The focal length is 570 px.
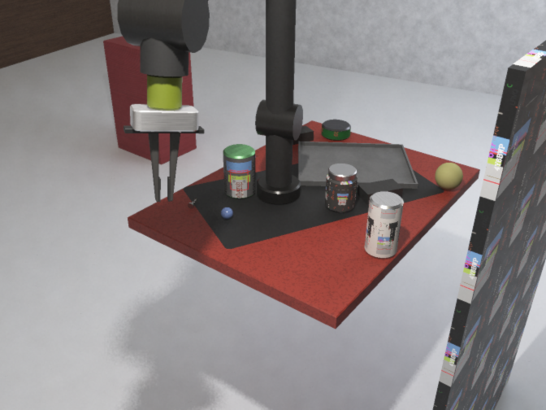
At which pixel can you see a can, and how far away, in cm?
[335, 129], 160.6 cm

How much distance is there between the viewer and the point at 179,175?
9.422 ft

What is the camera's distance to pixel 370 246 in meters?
1.124

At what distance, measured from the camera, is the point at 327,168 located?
1.462 m

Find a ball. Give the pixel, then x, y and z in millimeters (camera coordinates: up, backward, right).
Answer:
[448,176], at (69, -1335, 421)

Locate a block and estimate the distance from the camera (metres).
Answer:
(379, 186), 1.332 metres

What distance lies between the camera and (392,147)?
1578 millimetres

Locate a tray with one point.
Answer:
[358,155]

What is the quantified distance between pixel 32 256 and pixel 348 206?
150.9 cm

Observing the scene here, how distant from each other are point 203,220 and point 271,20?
0.443 metres

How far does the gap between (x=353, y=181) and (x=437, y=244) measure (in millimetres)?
1242

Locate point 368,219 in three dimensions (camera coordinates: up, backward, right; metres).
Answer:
(-0.028, -1.108, 0.188)

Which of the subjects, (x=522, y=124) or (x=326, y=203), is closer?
(x=522, y=124)

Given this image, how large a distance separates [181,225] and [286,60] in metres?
0.413

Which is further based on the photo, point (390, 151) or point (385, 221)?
point (390, 151)

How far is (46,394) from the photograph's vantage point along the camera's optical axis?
1680mm

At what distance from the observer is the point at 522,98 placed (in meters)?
0.645

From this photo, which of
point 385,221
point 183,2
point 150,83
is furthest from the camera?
point 385,221

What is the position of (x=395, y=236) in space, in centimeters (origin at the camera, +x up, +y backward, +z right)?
(-6.2, -110.3, 24.1)

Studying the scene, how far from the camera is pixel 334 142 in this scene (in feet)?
5.182

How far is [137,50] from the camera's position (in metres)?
2.716
